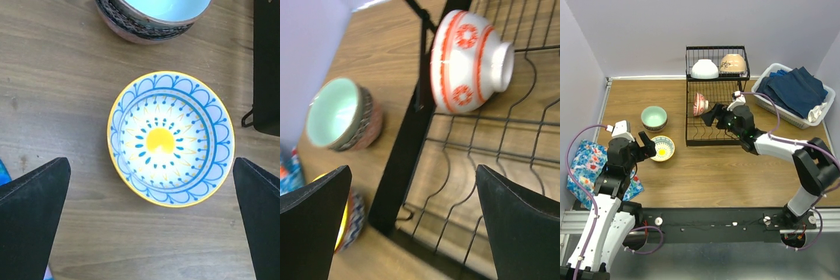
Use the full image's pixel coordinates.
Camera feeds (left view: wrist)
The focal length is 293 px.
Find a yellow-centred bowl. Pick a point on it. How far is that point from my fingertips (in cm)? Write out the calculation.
Where the fingertips would meet: pixel (150, 164), depth ≈ 14.9 cm
Yellow-centred bowl: pixel (170, 139), depth ≈ 30.6 cm
Ahead = object depth − fingertip depth = 30.6 − 14.9 = 15.7 cm
Right of the fingertips ≈ 1.4 cm
Down from the fingertips ≈ -0.6 cm
Distance = √(ahead² + right² + down²) = √(15.7² + 1.4² + (-0.6)²) = 15.8 cm
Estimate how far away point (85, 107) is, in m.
0.309
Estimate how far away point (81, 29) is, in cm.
32.5
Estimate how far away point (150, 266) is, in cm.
29.6
